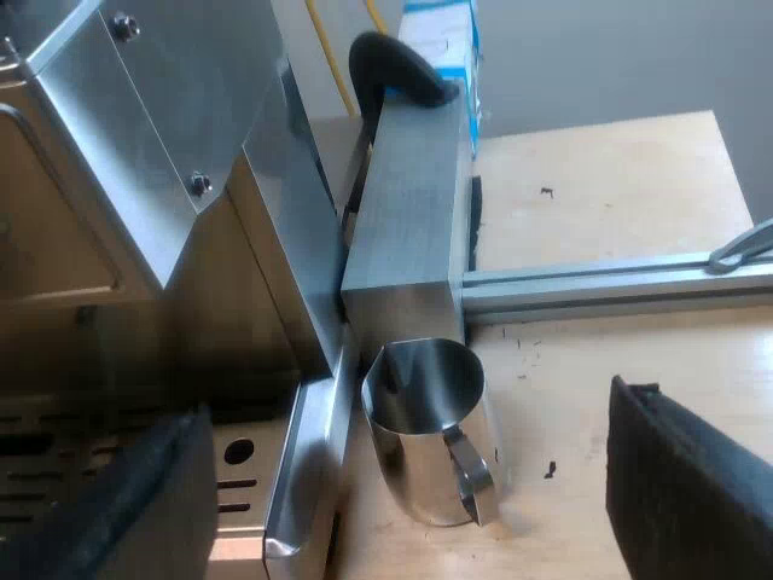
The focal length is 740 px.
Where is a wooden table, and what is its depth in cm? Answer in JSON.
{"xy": [604, 180], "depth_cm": 64.9}
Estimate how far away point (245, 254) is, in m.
0.426
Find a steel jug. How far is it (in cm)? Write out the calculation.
Location: (417, 471)
Edges: (412, 339), (455, 525)
Span in pixels = sqrt((455 - 412)^2 + (525 - 339)^2) = 191 px
Physical span ≈ 11.3 cm
Depth = focal length * physical span / span in pixels = 740 * 11.3 / 191 = 43.8 cm
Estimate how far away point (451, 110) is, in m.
0.628
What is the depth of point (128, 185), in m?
0.273
